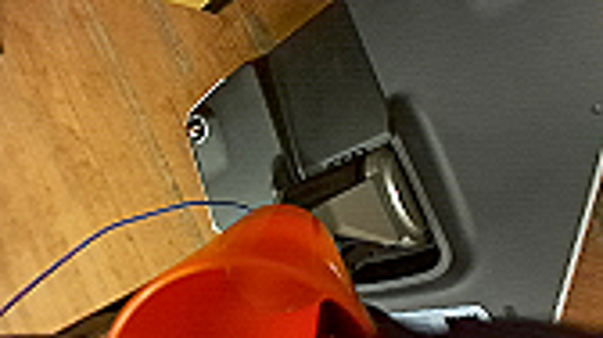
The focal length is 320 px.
* **measured depth of the orange bowl at column 245, row 278:** 13.7 centimetres
* **distance camera to the spot at pixel column 436, row 37:** 38.5 centimetres
* **depth reading for the spot at pixel column 37, row 16:** 142.9 centimetres
* **depth of the spot at pixel column 540, row 98:** 33.6 centimetres
* **camera-to-spot at pixel column 170, row 160 distance:** 111.8 centimetres
* **camera depth of the spot at pixel column 145, row 23:** 105.9 centimetres
